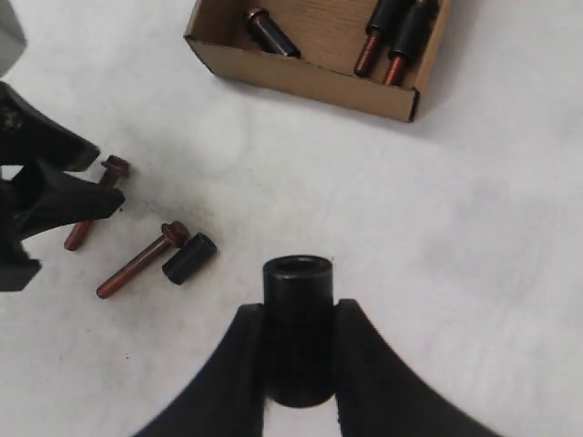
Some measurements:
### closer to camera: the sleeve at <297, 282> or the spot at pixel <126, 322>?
The sleeve at <297, 282> is closest.

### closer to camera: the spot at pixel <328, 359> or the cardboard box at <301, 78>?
The spot at pixel <328, 359> is closest.

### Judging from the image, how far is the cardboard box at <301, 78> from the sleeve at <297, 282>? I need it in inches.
roughly 8.4 in

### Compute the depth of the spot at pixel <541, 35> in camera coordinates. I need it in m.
0.299 m or so.

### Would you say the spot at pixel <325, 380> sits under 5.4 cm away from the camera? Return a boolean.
false

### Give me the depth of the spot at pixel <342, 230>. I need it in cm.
I'd estimate 30.4 cm.

